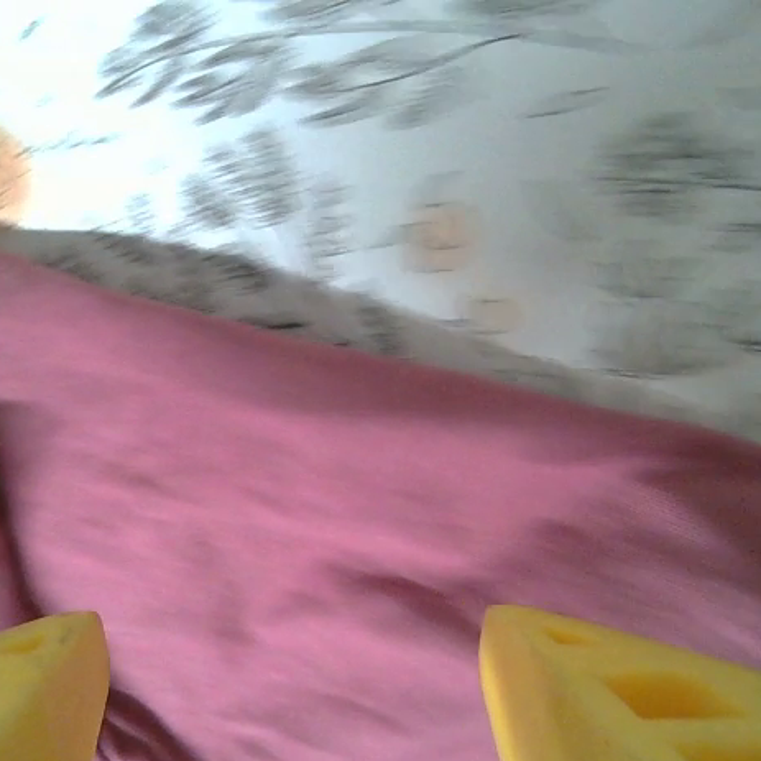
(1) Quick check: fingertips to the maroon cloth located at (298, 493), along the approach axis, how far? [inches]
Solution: It's 2.1 inches.
